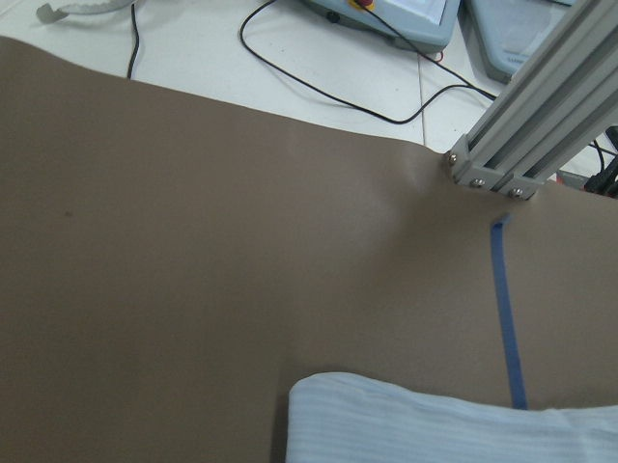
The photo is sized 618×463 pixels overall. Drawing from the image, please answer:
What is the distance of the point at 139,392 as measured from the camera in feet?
0.722

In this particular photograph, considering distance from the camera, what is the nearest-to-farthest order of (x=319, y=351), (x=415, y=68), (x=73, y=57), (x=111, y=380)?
(x=111, y=380) < (x=319, y=351) < (x=73, y=57) < (x=415, y=68)

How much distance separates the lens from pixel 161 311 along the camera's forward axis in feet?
0.794

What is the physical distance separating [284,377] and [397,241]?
0.119m

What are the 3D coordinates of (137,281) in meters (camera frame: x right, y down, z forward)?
(-0.094, 0.026, 0.247)

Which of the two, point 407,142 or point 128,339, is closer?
point 128,339

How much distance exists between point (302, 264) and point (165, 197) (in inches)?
3.71

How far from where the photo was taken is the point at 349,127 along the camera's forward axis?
1.624ft

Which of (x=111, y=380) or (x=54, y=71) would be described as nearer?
(x=111, y=380)

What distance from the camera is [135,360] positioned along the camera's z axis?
0.743 feet

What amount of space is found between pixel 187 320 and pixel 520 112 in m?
0.234

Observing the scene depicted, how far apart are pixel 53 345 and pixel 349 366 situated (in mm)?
153

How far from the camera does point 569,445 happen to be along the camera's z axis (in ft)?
0.855

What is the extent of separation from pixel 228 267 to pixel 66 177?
111 mm

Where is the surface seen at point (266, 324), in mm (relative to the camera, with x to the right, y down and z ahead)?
(-24, 51, 253)

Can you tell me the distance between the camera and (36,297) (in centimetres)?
23.0

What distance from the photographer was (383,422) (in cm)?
23.9

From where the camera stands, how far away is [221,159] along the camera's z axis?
0.988 ft

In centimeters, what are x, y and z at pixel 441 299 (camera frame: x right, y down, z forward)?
(8.5, 4.2, 28.9)

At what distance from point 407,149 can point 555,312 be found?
155 mm

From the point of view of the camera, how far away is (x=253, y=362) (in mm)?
241

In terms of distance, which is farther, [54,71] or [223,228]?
[54,71]

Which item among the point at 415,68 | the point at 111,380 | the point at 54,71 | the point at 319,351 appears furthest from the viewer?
the point at 415,68
